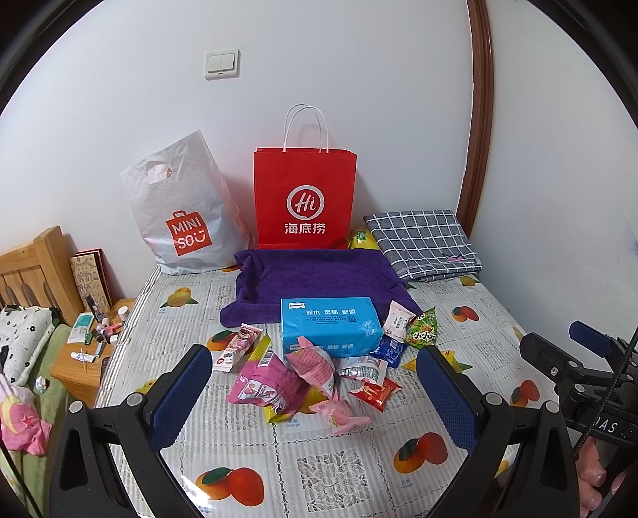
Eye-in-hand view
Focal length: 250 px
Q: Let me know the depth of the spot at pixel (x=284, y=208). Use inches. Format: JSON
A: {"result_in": 21}
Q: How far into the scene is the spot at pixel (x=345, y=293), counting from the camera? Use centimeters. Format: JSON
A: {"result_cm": 51}
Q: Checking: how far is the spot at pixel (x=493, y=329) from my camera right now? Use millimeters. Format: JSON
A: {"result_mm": 433}
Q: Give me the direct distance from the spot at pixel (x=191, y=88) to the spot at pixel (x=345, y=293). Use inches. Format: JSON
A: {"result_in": 25}
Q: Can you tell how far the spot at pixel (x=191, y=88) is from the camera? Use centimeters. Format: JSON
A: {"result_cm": 43}
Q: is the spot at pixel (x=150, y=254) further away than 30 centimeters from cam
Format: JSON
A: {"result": true}
